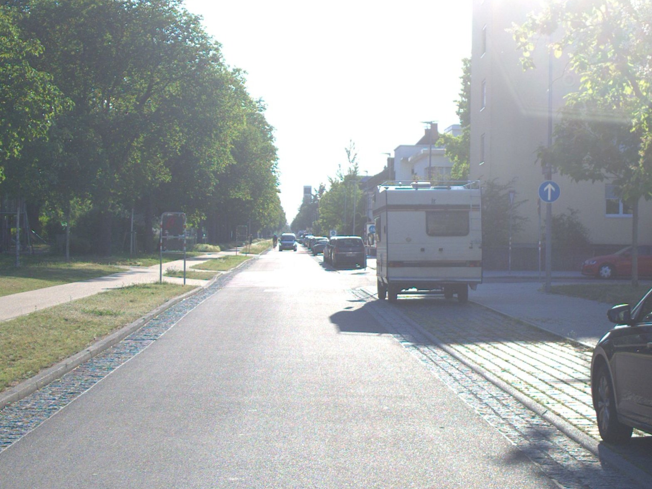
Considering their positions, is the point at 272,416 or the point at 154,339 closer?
the point at 272,416

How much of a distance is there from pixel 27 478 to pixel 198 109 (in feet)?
183

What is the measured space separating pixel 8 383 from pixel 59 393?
52 cm

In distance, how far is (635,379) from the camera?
985cm

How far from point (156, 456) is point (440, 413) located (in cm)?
362

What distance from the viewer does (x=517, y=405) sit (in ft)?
45.2

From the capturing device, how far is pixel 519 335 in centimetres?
2332

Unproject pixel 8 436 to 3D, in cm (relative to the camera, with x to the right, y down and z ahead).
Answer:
(-253, 152, 1133)

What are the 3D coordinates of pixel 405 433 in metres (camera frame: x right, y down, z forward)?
(0.63, 1.49, 11.29)

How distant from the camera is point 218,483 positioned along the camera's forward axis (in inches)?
343

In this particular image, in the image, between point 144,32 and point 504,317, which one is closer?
point 504,317

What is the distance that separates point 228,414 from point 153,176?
59251mm

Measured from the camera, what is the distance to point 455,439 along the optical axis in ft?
36.7

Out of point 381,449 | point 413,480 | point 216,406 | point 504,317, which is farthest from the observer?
point 504,317

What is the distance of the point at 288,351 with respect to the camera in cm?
1942

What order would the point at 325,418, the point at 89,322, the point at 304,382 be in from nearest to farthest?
the point at 325,418 < the point at 304,382 < the point at 89,322

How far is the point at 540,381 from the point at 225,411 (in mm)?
4582

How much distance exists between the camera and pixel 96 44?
6015 centimetres

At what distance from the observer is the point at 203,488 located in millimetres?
8586

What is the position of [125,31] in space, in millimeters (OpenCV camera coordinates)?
(-8646, -9112, 61220)

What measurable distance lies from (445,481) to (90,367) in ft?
30.1

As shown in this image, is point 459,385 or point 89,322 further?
point 89,322

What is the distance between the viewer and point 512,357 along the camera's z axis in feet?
62.9
